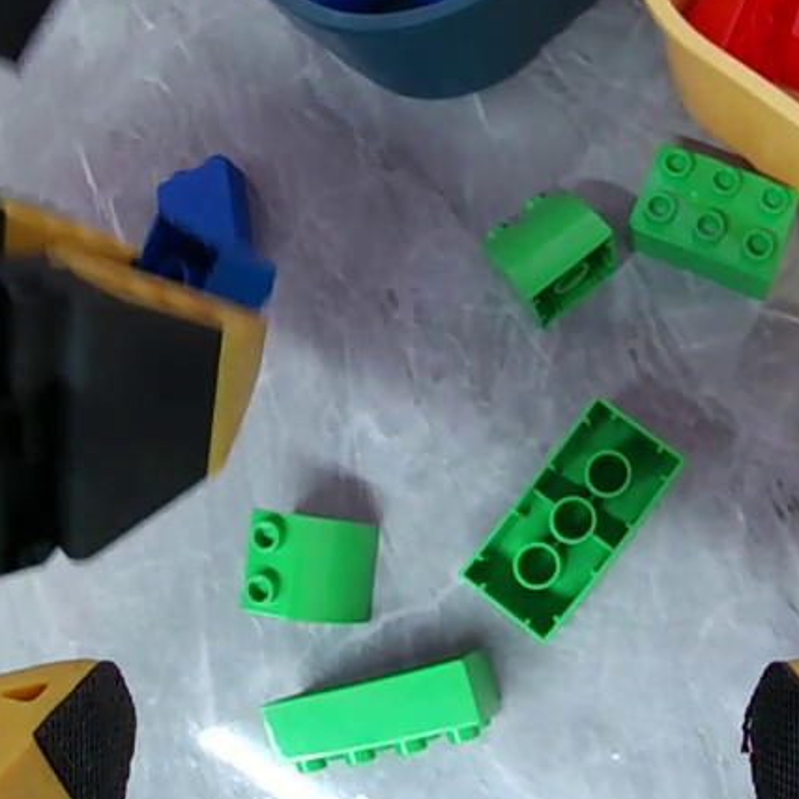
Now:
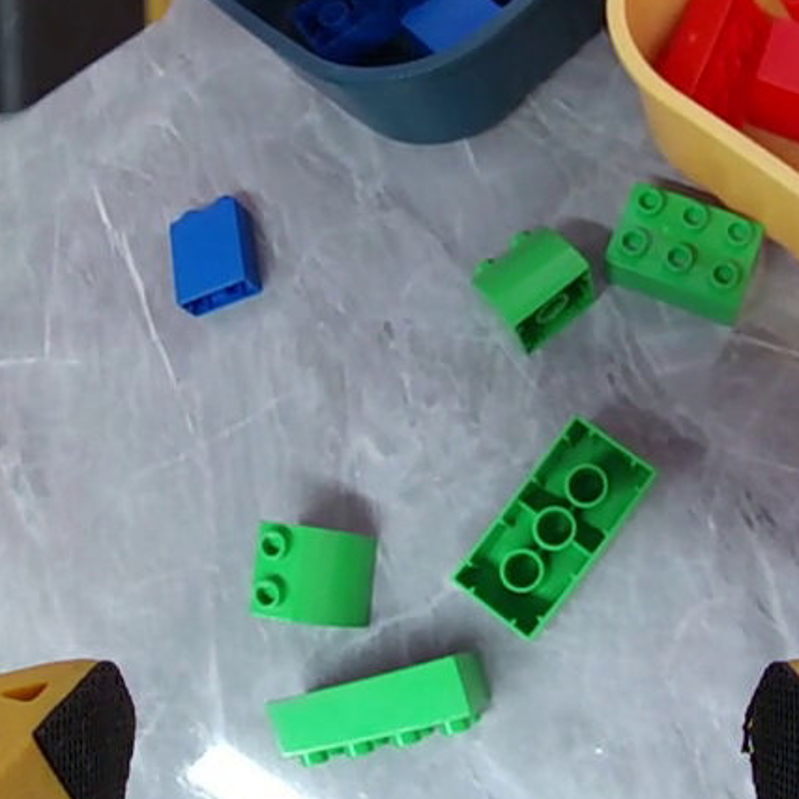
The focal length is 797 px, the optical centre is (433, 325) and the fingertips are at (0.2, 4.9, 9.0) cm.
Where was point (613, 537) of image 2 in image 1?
[636, 530]
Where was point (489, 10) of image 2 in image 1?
out of view
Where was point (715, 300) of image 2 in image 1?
[748, 272]
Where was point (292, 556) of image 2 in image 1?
[287, 548]
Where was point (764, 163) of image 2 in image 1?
out of view
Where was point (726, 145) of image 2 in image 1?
[765, 102]
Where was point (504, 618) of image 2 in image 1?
[517, 617]
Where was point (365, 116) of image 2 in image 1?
[367, 69]
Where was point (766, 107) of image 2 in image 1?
out of view
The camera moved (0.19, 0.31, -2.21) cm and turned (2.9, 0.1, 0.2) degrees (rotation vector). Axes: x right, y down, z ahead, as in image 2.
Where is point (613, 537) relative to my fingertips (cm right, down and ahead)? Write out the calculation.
Same point in image 1: (636, 530)
Lens distortion: small
Corrected for the turn = (636, 530) rotated by (-2.9, -0.1, -0.2) degrees = (638, 573)
Disparity in y = 573 − 537 = 36 px
Pixels from centre = 573 − 325 = 248 px
Depth = (focal length × move down − pixels from centre × move ahead) ÷ disparity = (797 × 0.31 − 248 × (-2.21)) ÷ 36 = (247.07 − (-548.08)) ÷ 36 = 795.15 ÷ 36 = 22.1 cm
Right of the camera ≈ 5.2 cm
Down from the camera ≈ 6.2 cm
From the fingertips = (right, down, depth) − fingertips = (5.2, 6.2, 22.1) − (0.2, 4.9, 9.0) = (5.0, 1.3, 13.1) cm
Between the fingers? no
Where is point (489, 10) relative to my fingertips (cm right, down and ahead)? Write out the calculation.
Same point in image 1: out of view, so can't triangulate
Estimated depth ≈ 28.3 cm
Right of the camera ≈ 2.1 cm
Down from the camera ≈ -11.9 cm
From the fingertips = (right, down, depth) − fingertips = (2.1, -11.9, 28.3) − (0.2, 4.9, 9.0) = (1.9, -16.8, 19.3) cm
Between the fingers? no
